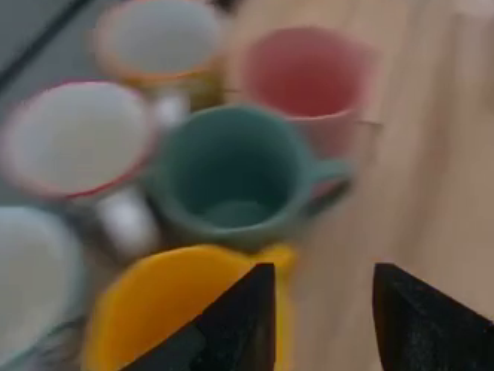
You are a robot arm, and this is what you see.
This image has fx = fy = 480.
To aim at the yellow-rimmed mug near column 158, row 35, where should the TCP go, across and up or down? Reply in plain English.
Roughly 99mm left and 53mm up.
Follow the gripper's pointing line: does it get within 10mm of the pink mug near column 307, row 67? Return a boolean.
false
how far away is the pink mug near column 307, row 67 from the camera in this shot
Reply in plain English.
It's about 341mm away.
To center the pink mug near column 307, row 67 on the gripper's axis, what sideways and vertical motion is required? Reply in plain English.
Move the gripper 2mm right and 31mm up.
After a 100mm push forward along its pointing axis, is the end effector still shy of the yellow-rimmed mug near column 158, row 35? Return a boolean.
true
